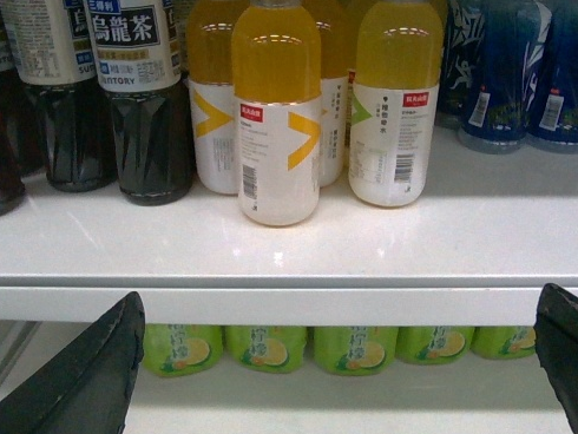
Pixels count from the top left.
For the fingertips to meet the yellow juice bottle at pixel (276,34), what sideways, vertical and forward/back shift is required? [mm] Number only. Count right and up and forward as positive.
[-25, +10, +244]
